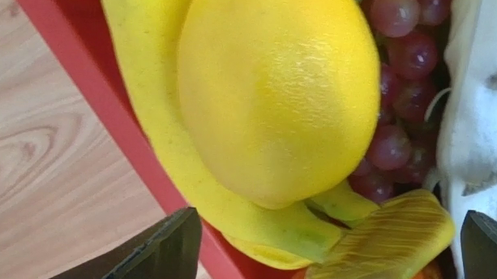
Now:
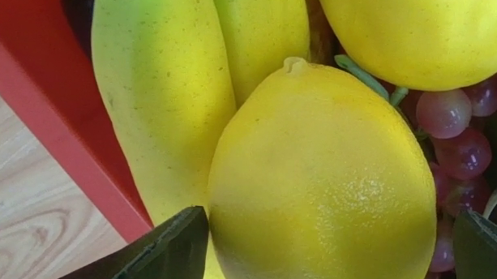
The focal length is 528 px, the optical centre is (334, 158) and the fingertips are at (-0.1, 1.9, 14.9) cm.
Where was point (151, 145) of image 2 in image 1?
[131, 5]
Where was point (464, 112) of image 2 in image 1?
[413, 12]
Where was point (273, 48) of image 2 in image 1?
out of view
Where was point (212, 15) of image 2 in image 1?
out of view
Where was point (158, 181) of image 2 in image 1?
[136, 46]
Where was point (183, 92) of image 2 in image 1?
out of view
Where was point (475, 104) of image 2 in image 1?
[424, 9]
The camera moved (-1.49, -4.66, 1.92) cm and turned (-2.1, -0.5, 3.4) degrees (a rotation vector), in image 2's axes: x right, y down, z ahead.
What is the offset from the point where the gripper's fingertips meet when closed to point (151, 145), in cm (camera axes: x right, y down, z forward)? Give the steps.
Match in image 1: (131, 5)
Lens distortion: small
With the camera's turn undone = (131, 5) rotated by (2.1, 0.5, -3.4) degrees = (125, -3)
Parallax in y = -3 - 145 = -148 px
Pixels from centre = -3 - 158 = -161 px
Depth = (focal length × move down - pixels from centre × move ahead) / parallax = (528 × (-4.66) - (-161) × 1.92) / (-148) = (-2460.48 - (-309.12)) / (-148) = -2151.36 / (-148) = 14.5 cm
Right of the camera = (x - centre x) × depth / focal length = (151 - 334) × 14.5 / 528 = -5.0 cm
Down from the camera = (y - centre y) × depth / focal length = (145 - 158) × 14.5 / 528 = -0.4 cm
From the fingertips = (right, down, depth) - fingertips = (-5.0, -0.4, 14.5) - (-0.1, 1.9, 14.9) = (-4.9, -2.3, -0.4) cm
If I closed now, would that point be between the fingertips? maybe
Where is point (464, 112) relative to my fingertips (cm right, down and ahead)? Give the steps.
Match in image 1: (413, 12)
Lens distortion: small
With the camera's turn undone = (413, 12) rotated by (2.1, 0.5, -3.4) degrees = (409, -14)
Parallax in y = -14 - 112 = -126 px
Pixels from centre = -14 - 158 = -172 px
Depth = (focal length × move down - pixels from centre × move ahead) / parallax = (528 × (-4.66) - (-172) × 1.92) / (-126) = (-2460.48 - (-330.24)) / (-126) = -2130.24 / (-126) = 16.9 cm
Right of the camera = (x - centre x) × depth / focal length = (464 - 334) × 16.9 / 528 = 4.2 cm
Down from the camera = (y - centre y) × depth / focal length = (112 - 158) × 16.9 / 528 = -1.5 cm
From the fingertips = (right, down, depth) - fingertips = (4.2, -1.5, 16.9) - (-0.1, 1.9, 14.9) = (4.3, -3.4, 2.0) cm
If I closed now, would that point be between the fingertips? no
